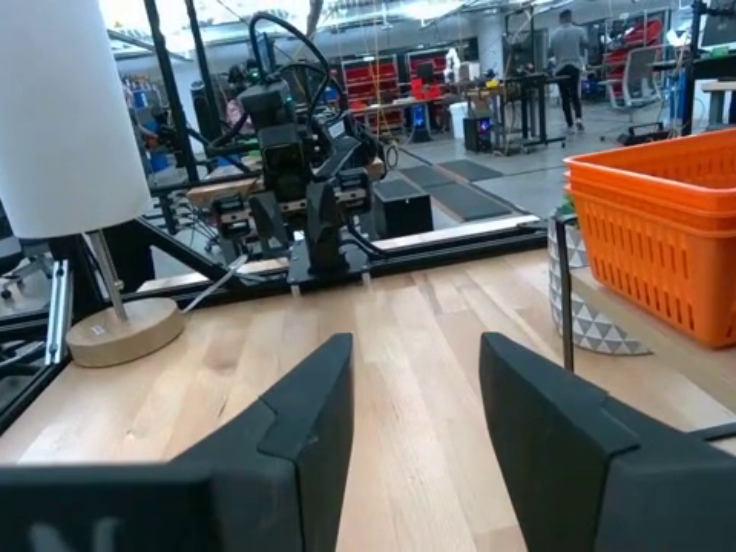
(1) What's farther from the viewpoint: point (x=681, y=186) or point (x=400, y=450)?
Solution: point (x=400, y=450)
(2) Which is farther away in this picture, point (x=583, y=488) or point (x=151, y=529)?
Solution: point (x=583, y=488)
(3) Estimate the real-world distance between point (x=151, y=529) and point (x=681, y=186).
Solution: 222 millimeters
(4) How much more remote from the camera is point (x=272, y=348) than point (x=149, y=428)?
Solution: 114 millimeters
(5) Let me know the depth of point (x=405, y=333).
Solution: 587 millimeters
(6) how far apart point (x=405, y=333) and point (x=583, y=488)
Solution: 525 millimeters
